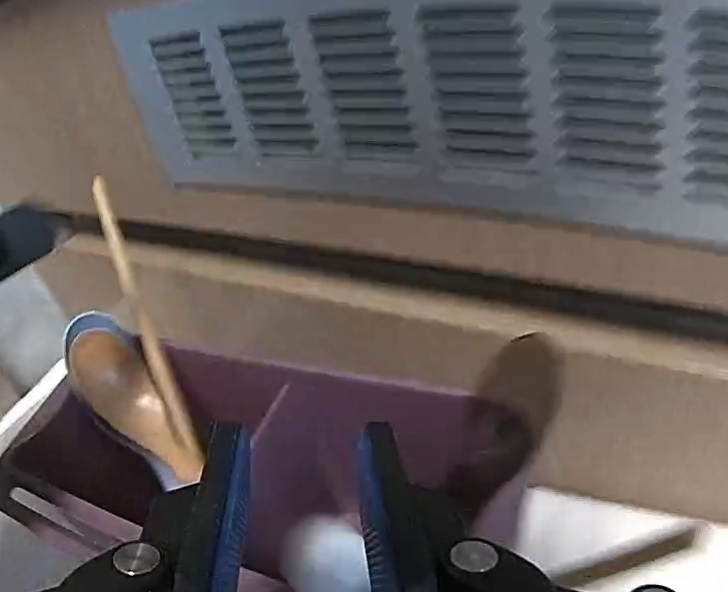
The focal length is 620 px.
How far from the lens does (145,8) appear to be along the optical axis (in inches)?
7.88

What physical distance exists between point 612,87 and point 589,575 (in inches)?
7.65

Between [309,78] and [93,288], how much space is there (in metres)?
0.255

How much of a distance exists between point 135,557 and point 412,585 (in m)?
0.037

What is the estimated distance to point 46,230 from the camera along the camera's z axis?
0.169 m

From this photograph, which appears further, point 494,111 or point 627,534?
point 627,534

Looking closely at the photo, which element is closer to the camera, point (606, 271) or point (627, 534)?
point (606, 271)

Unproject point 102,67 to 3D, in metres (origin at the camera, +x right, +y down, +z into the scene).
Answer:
(-0.110, -0.097, 0.233)

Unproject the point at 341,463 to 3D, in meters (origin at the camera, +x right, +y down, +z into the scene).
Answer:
(-0.008, 0.063, 0.229)

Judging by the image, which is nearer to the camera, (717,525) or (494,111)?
(494,111)

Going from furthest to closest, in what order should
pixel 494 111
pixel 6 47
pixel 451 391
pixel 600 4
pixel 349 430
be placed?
pixel 6 47 > pixel 349 430 > pixel 451 391 > pixel 494 111 > pixel 600 4

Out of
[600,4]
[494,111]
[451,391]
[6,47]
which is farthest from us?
[6,47]

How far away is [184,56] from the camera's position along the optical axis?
0.207 meters

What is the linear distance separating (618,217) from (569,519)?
0.151 meters

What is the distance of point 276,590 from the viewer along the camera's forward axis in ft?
0.497

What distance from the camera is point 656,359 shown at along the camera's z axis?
20.1cm

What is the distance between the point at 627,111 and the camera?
14.7 cm

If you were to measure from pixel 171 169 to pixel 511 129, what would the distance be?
152mm

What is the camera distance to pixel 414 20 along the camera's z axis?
0.524 ft

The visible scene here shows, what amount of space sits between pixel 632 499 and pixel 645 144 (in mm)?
170

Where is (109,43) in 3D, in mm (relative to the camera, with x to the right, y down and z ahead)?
(-102, -103, 221)

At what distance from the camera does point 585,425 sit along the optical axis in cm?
23.6

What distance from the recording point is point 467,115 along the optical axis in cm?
17.4
